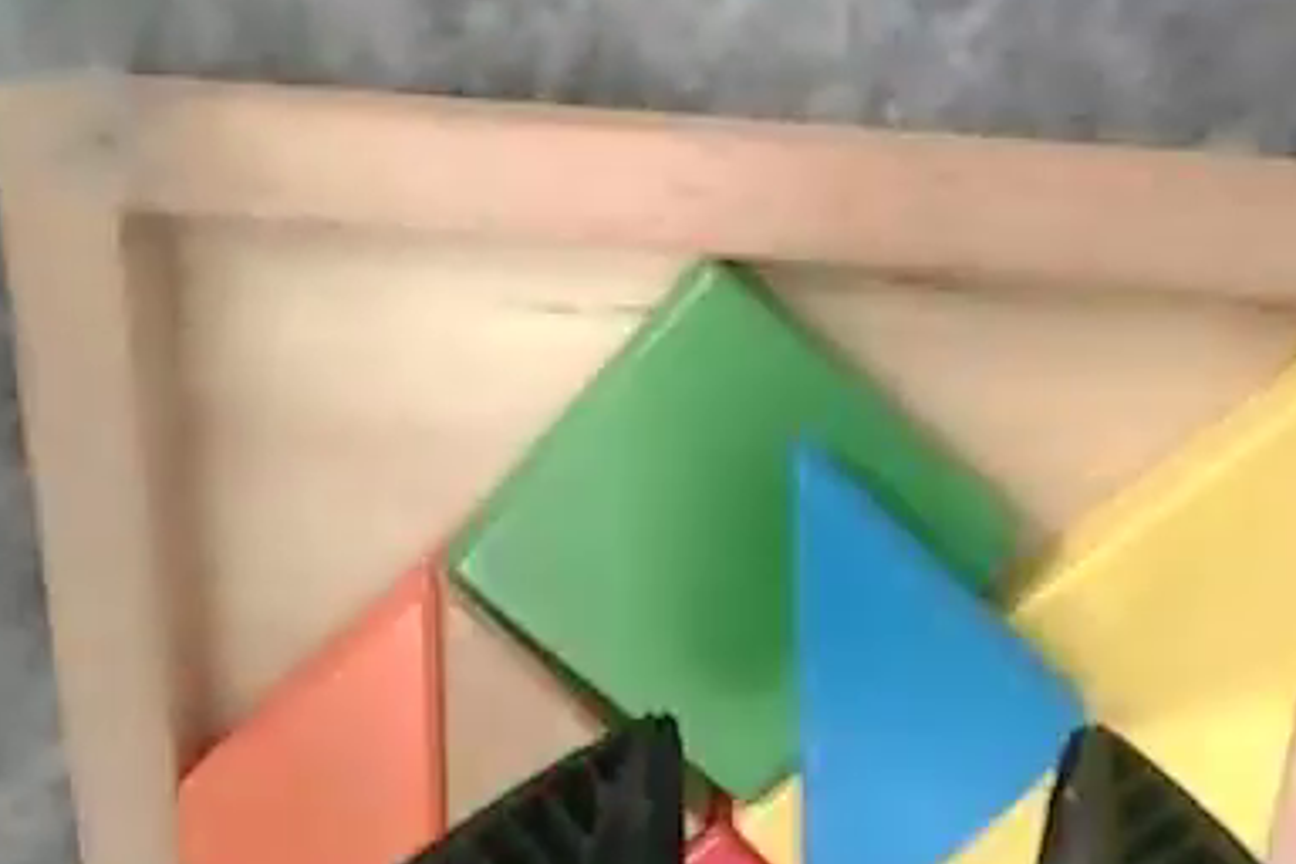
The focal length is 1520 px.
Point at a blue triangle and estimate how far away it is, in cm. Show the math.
Position in the image: (909, 683)
Edge pixels: (800, 705), (1080, 702)
Size in pixels = √((1080 - 800)² + (705 - 702)²) = 280 px
True size ≈ 2.4 cm
Depth = focal length · true size / size in pixels = 1520 · 2.4 / 280 = 13.0 cm
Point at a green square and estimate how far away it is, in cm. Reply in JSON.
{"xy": [656, 534], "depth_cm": 13.0}
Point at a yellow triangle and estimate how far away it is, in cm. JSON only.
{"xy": [1233, 568], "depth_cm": 13.1}
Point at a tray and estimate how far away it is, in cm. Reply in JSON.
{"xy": [65, 568], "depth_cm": 13.6}
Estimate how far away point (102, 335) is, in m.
0.128
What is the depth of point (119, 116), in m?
0.121
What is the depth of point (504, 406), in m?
0.135
